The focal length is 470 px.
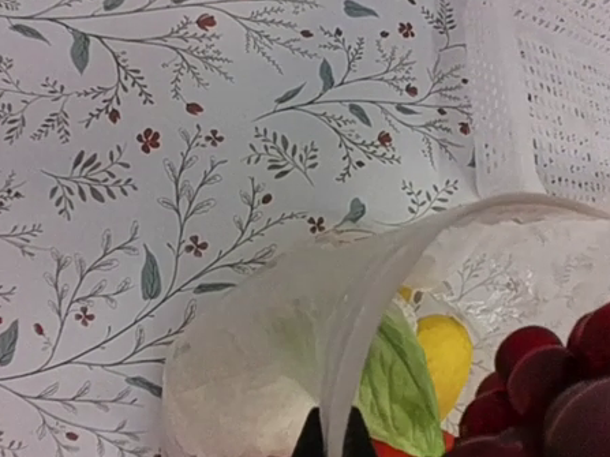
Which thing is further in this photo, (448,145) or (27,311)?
(448,145)

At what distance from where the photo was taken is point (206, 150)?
0.31 meters

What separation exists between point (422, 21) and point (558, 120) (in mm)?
167

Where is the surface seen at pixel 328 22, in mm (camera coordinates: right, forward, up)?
(18, 352, 167)

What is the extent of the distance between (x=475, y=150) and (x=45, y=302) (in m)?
0.34

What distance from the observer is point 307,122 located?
13.08 inches

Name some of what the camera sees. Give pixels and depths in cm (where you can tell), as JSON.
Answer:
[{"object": "pale zipper strip", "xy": [356, 330]}, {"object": "white basket", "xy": [595, 85], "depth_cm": 42.8}]

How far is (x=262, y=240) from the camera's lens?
0.31 metres

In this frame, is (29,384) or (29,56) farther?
(29,56)

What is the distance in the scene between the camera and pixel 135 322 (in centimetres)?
27.9

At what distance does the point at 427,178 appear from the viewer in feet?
1.15

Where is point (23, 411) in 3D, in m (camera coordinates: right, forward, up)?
(-0.181, 0.249, -0.121)

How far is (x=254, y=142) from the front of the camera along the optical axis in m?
0.32

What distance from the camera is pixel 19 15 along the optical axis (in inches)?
11.31

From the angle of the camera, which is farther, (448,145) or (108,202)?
(448,145)

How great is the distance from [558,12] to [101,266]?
46.4cm

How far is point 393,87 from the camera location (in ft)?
1.17

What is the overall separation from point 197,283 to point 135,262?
0.137 ft
